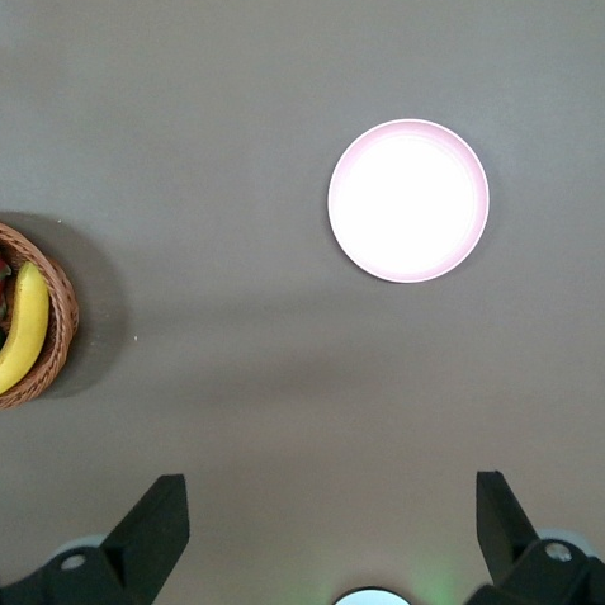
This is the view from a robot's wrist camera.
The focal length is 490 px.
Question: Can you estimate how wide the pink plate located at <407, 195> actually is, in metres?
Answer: About 0.193 m across.

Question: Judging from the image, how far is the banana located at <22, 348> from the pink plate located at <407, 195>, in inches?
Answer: Straight line: 20.0 in.

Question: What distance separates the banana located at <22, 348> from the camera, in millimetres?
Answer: 596 mm from the camera.

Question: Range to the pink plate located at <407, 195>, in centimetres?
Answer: About 60.4 cm.

